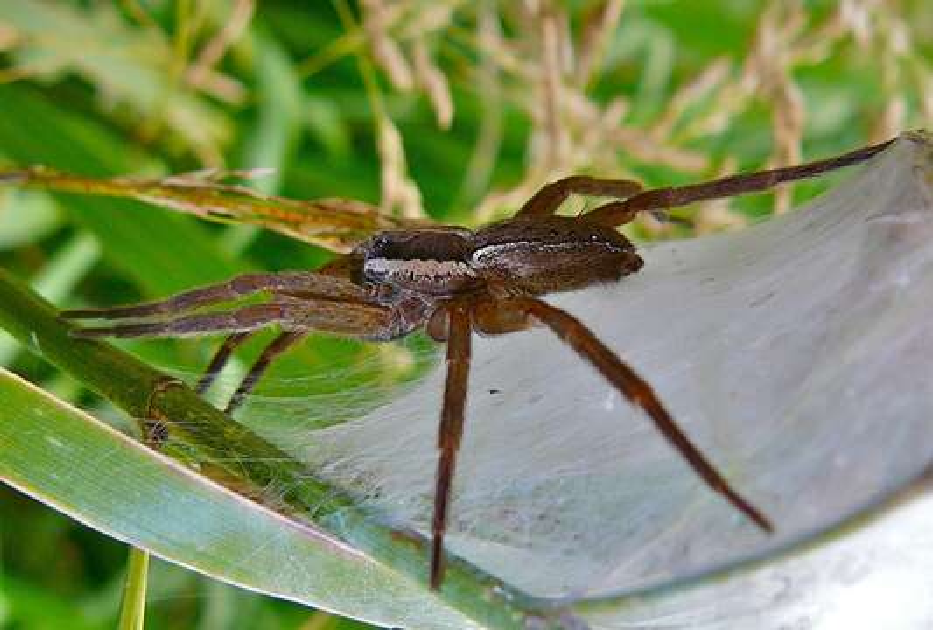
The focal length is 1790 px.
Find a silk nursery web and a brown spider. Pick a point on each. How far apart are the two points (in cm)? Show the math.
Silk nursery web: pixel (723, 370), depth ≈ 10.2 cm
Brown spider: pixel (457, 301), depth ≈ 12.4 cm
Gap across the image ≈ 1.6 cm
Depth gap = 12.4 - 10.2 = 2.2 cm
Total distance = sqrt(gap across the image^2 + depth gap^2) = sqrt(1.6^2 + 2.2^2) = 2.7 cm
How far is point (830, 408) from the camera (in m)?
0.093
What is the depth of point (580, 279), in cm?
12.3
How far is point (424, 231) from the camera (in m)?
0.126
